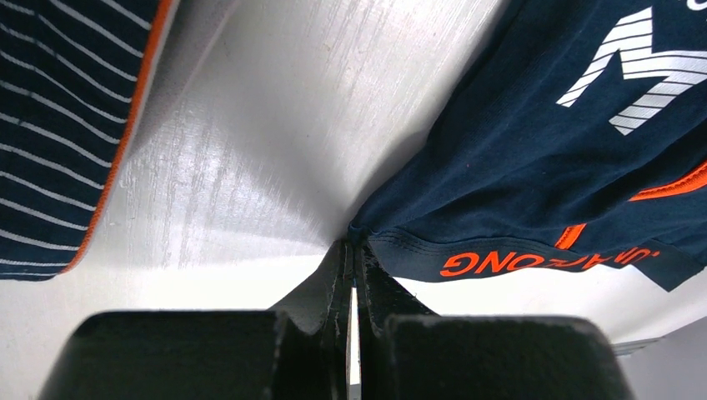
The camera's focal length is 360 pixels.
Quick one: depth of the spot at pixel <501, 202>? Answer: 14.3 cm.
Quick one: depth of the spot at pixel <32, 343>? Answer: 15.4 cm.
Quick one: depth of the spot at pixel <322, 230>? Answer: 14.7 cm.
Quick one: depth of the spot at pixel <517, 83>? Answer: 10.0 cm.
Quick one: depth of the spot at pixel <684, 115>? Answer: 12.5 cm.
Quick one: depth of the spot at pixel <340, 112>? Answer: 10.6 cm.
